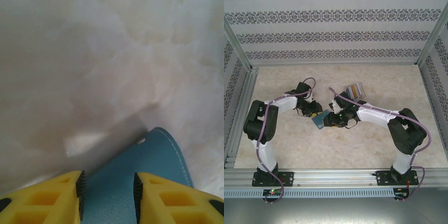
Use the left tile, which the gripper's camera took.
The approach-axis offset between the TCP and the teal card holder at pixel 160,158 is 0.029 m.
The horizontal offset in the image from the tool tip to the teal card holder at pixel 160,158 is 0.034 m to the right.
